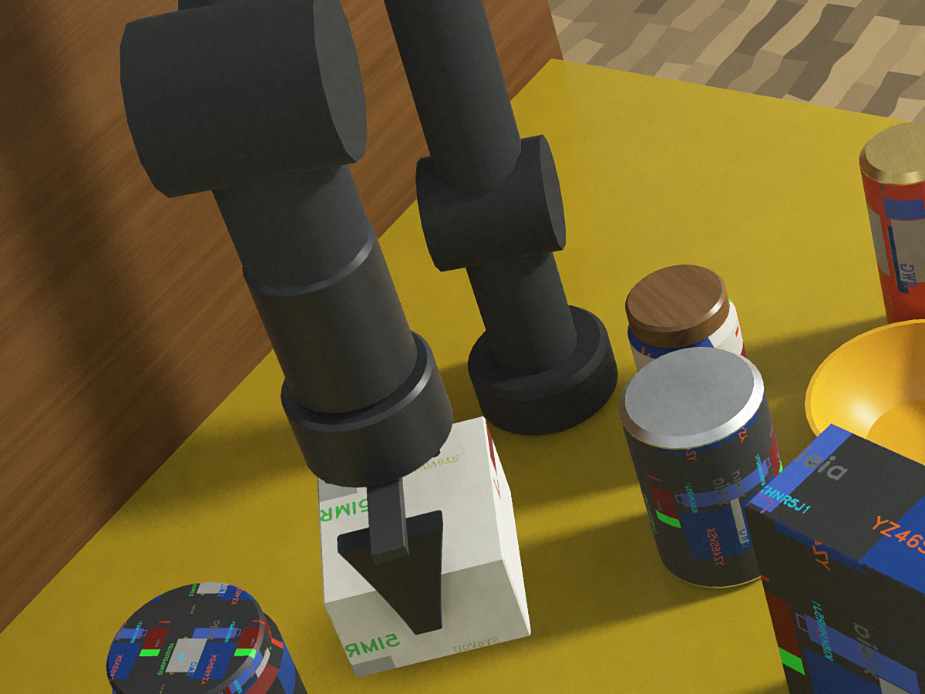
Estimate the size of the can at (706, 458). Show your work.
True size ≈ 12.6 cm
Edge pixels: (679, 350), (738, 584)
Size in the image = sqrt((738 - 679)^2 + (584 - 350)^2) = 241 px
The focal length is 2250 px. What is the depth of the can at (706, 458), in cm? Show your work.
Distance from the camera = focal length * true size / size in the image = 2250 * 12.6 / 241 = 117.6 cm
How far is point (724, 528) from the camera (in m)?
1.143
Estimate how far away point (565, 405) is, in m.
1.285
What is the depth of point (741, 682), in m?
1.126
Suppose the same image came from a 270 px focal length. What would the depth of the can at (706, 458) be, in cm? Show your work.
Distance from the camera = focal length * true size / size in the image = 270 * 12.6 / 241 = 14.1 cm
